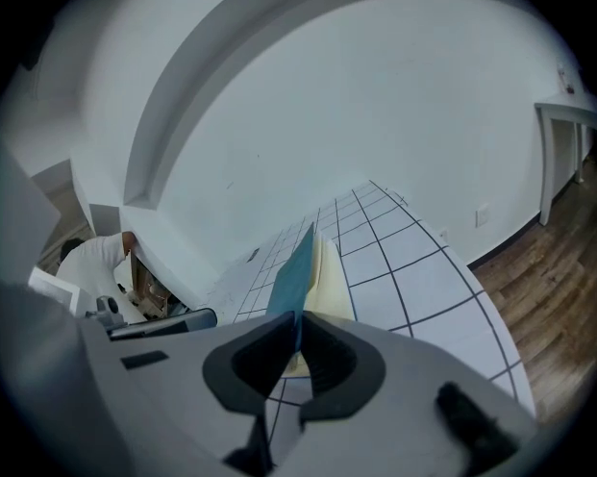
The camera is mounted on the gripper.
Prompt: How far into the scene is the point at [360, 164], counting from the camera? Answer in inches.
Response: 16.8 in

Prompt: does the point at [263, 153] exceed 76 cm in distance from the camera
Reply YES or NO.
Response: NO

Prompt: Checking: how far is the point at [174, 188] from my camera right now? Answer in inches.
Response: 23.3 in

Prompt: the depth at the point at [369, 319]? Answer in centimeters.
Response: 13.0 cm

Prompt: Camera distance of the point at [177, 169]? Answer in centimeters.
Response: 53.5 cm

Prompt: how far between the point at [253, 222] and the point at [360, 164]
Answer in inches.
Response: 18.9 in

